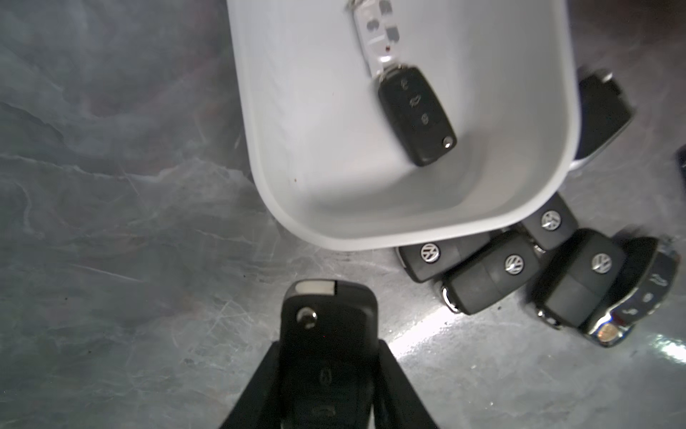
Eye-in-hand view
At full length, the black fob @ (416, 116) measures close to 0.068 m.
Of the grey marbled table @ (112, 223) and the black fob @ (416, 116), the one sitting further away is the grey marbled table.
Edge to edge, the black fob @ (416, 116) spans 0.035 m.
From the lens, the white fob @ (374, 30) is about 0.180 m away.
